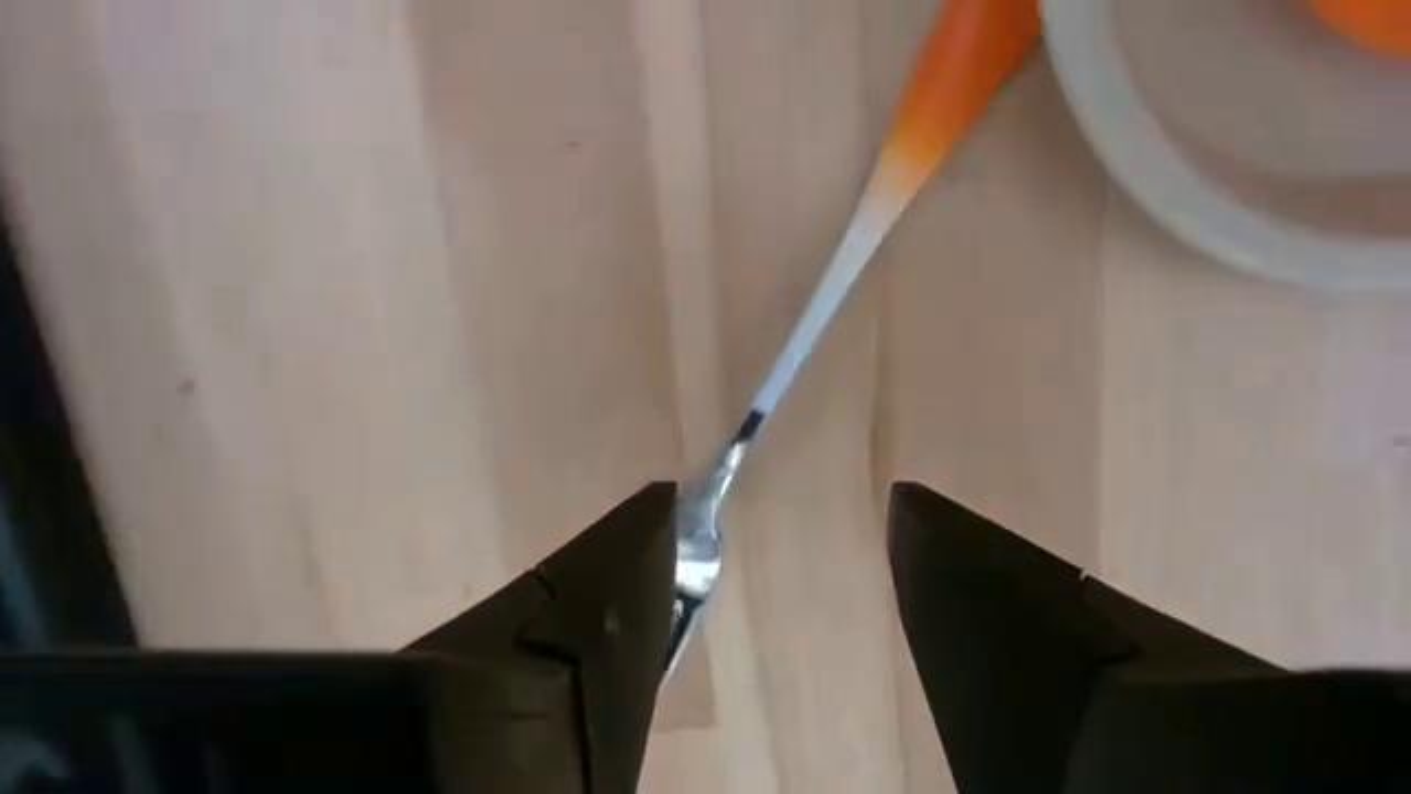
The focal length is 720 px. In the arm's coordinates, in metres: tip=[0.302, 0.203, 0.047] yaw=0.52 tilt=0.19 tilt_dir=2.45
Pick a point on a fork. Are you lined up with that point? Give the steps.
Fork: pixel (830, 309)
Going straight down, the gripper lands at: (773, 446)
Error right in the picture ≈ 0.012 m
Error up in the picture ≈ 0.031 m
Picture right, in the arm's axes = (cos(yaw), sin(yaw)) = (cos(0.52), sin(0.52)) = (0.868, 0.497)
Picture up, in the arm's axes = (-sin(yaw), cos(yaw)) = (-0.497, 0.868)
Move = error right × picture right + error up × picture up = 0.012 × (0.868, 0.497) + 0.031 × (-0.497, 0.868) = (-0.005, 0.033) m
New position = tip + move = (0.302, 0.203) + (-0.005, 0.033) = (0.297, 0.236) m
Distance to move = √((-0.005)² + 0.033²) = 0.033 m
Lined up (within 0.02 m)? 0.033 ≥ 0.02, so no
